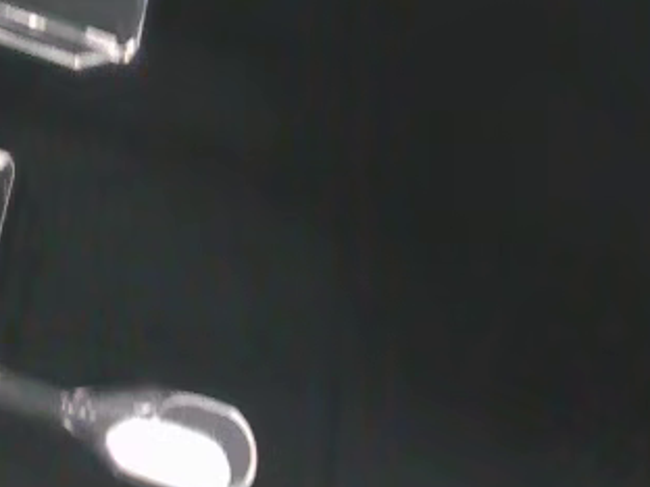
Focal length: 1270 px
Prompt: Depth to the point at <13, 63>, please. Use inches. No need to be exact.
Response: Approx. 20 inches.

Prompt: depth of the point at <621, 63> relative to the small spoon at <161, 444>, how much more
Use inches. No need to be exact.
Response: Approx. 9 inches.

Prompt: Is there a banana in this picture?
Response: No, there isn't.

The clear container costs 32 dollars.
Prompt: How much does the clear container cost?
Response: 32 dollars

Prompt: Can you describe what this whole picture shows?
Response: A dark, mostly empty surface fills the view. At the lower left is a spoon-like object with a bright white patch in its rounded end. Parts of clear, shiny-edged objects show at the upper left and along the left edge.

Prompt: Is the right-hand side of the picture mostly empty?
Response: Yes, only the plain background shows there.

